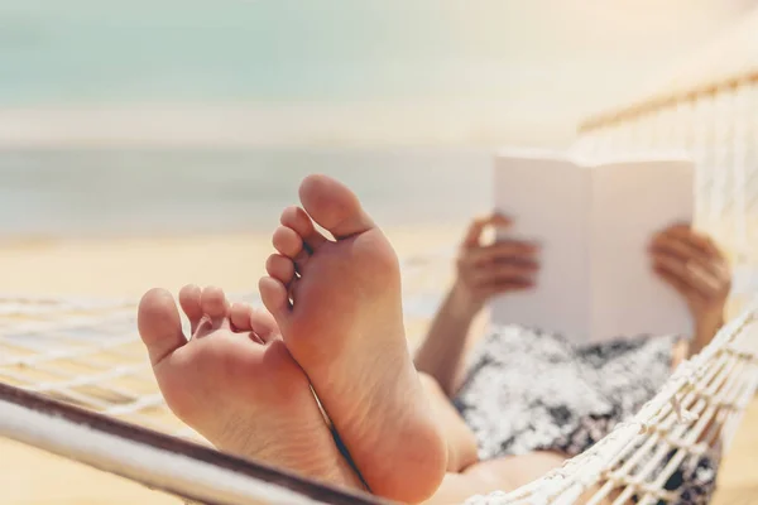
What's the spatial distance between the spot at [553, 178] and the open book at pixel [593, 241] (m)? Tell me briefly.

Best guess: 0.09m.

Is the open book at pixel [593, 241] in excess of 2.4m from the lens?

no

does the spot at [610, 349] sit further than 2.8m away from the lens

no

hey which is further back, the spot at [639, 225] or the spot at [374, 379]
Answer in a sentence.

The spot at [639, 225] is the more distant one.

